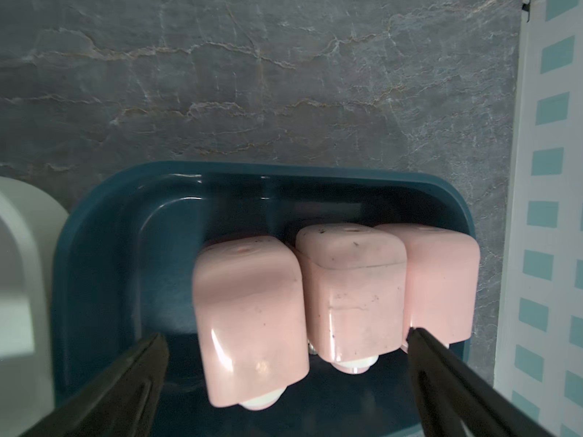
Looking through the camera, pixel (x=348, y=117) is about 21 cm away.
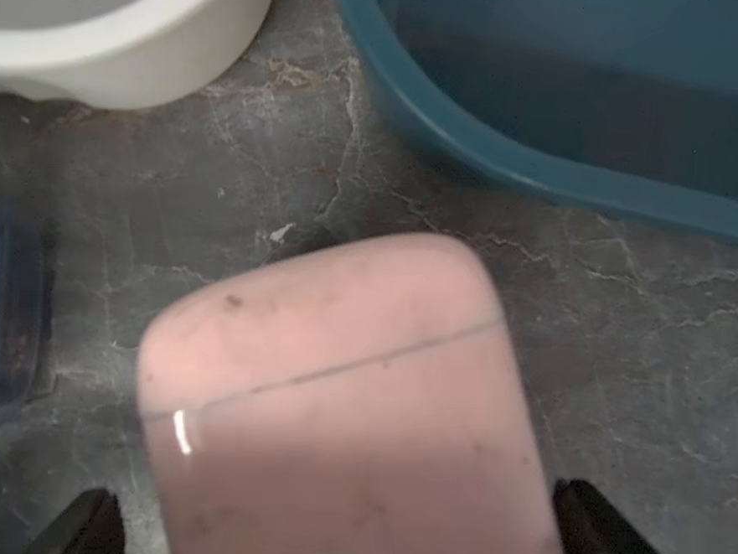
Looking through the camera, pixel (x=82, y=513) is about 9 cm away.
